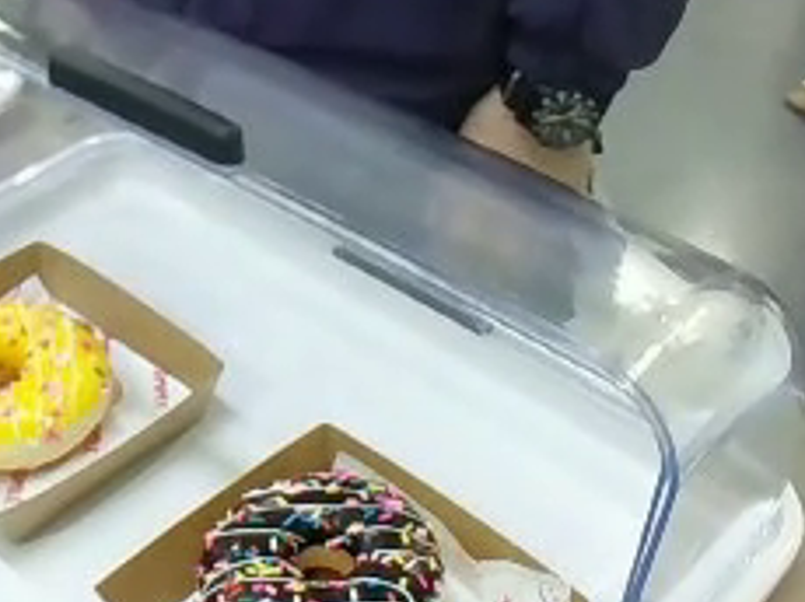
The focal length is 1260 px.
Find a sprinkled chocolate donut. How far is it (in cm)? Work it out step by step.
Position in the image: (320, 572)
Opposite edges: (201, 579), (442, 579)
Size in the image = 442 - 201 = 241 px
Actual size ~ 9.1 cm
Distance = focal length * actual size / size in the image = 1260 * 9.1 / 241 = 47.6 cm
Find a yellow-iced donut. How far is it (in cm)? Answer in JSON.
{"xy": [8, 386], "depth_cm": 56.8}
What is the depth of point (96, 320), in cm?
61.7
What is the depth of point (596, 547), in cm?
51.6
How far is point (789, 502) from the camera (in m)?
0.501
